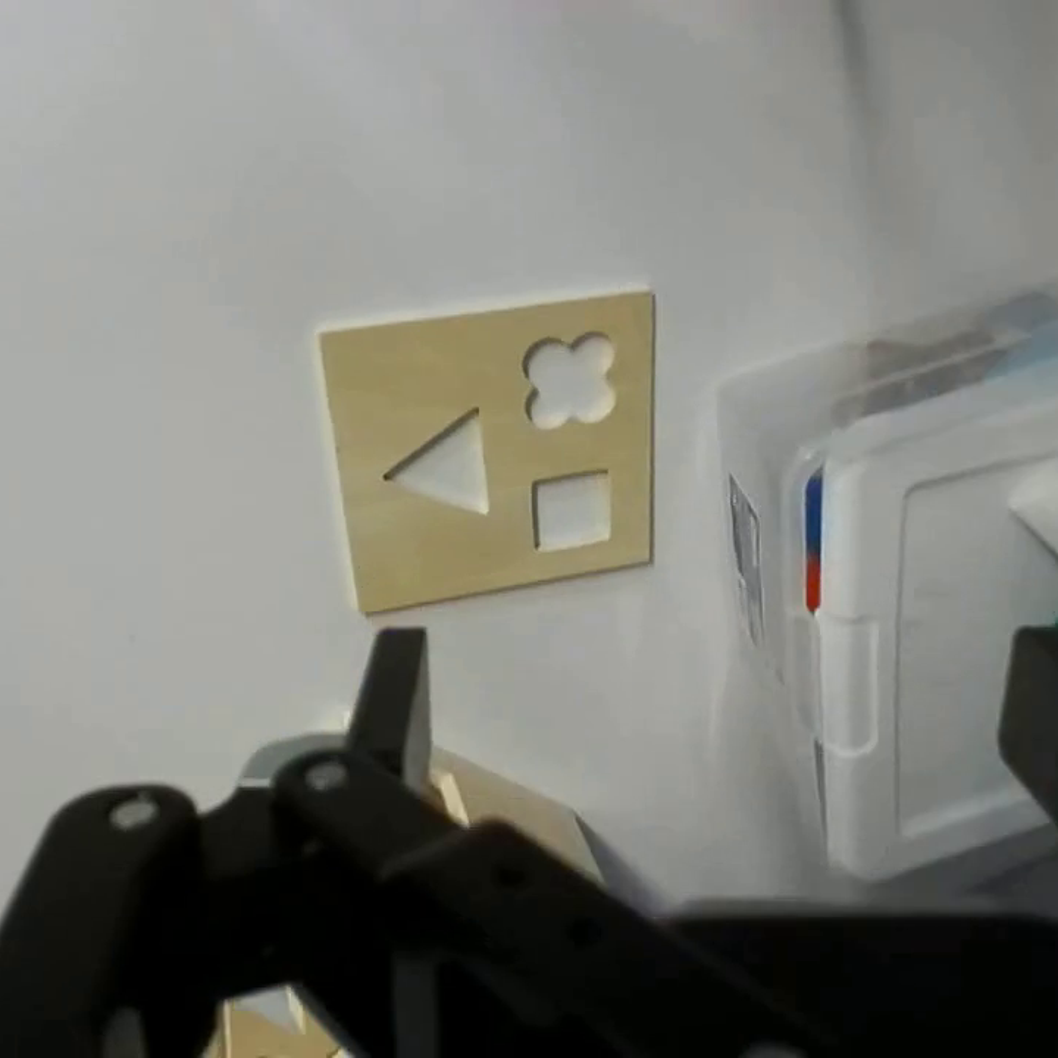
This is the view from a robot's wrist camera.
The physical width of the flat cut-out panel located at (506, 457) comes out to 5 inches.
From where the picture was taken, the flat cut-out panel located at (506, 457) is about 17 inches away.
